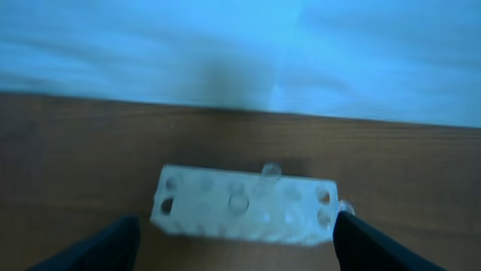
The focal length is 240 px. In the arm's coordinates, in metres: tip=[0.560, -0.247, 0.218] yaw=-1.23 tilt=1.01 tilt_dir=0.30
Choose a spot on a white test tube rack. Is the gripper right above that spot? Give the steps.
White test tube rack: pixel (244, 205)
Going straight down, the gripper lands at: (223, 263)
Gap right in the image ≈ 0.015 m
Gap up in the image ≈ 0.045 m
Image right, in the arm's axes = (cos(yaw), sin(yaw)) = (cos(-1.23), sin(-1.23)) = (0.334, -0.942)
Image up, in the arm's axes = (-sin(yaw), cos(yaw)) = (0.942, 0.334)
Move = gap right × image right + gap up × image up = 0.015 × (0.334, -0.942) + 0.045 × (0.942, 0.334) = (0.047, 0.001) m
Goal = tip + move = (0.560, -0.247) + (0.047, 0.001) = (0.607, -0.246) m
Distance to move = √(0.047² + 0.001²) = 0.047 m
Lined up (within 0.02 m)? 0.047 ≥ 0.02, so no
